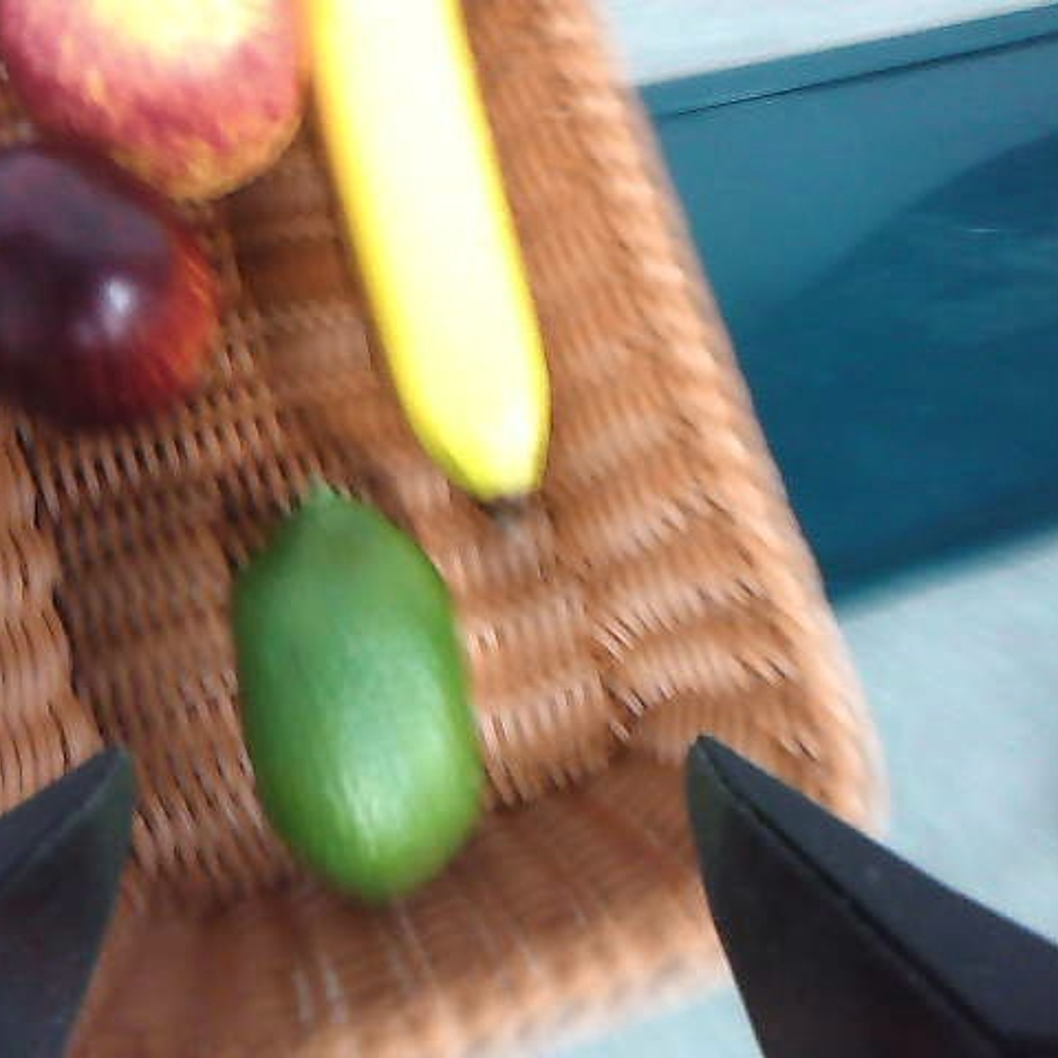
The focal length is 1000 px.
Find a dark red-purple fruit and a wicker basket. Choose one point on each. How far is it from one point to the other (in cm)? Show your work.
Dark red-purple fruit: at (73, 278), depth: about 20.5 cm
Wicker basket: at (642, 552), depth: about 24.5 cm
Difference across the image: about 13.8 cm
Depth difference = 24.5 - 20.5 = 4.0 cm
Distance = sqrt(difference across the image^2 + depth difference^2) = sqrt(13.8^2 + 4.0^2) = 14.4 cm
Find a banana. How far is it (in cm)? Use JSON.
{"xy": [424, 232], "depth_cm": 23.7}
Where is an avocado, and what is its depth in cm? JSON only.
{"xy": [355, 699], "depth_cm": 20.1}
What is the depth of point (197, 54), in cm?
21.3
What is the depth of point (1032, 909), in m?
0.28
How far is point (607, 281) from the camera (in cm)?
24.2
